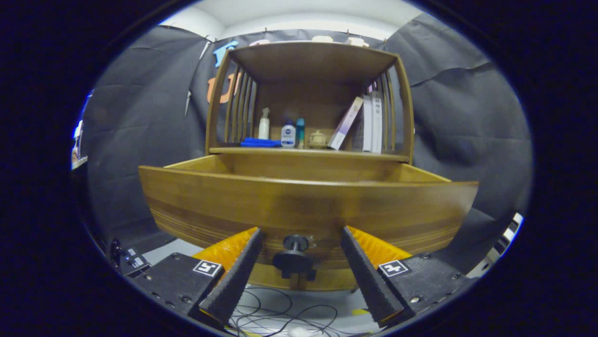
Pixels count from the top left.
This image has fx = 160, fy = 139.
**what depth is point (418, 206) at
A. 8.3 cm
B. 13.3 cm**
B.

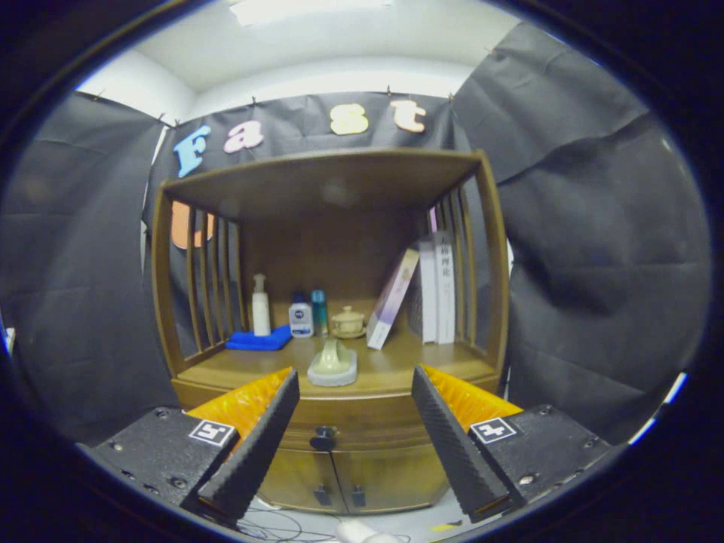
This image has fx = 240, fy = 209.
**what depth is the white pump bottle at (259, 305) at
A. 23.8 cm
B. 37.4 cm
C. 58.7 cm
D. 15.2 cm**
C.

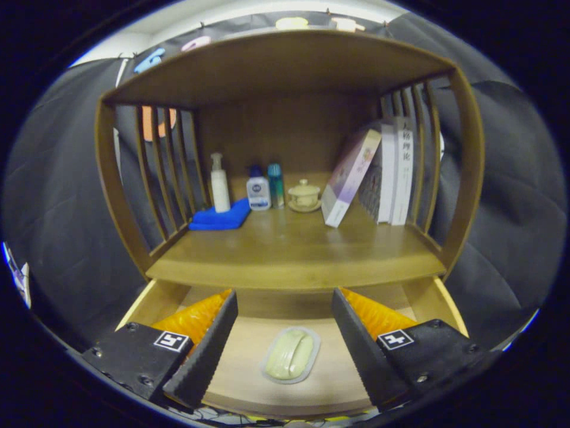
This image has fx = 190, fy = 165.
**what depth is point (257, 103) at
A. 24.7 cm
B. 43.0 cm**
B.

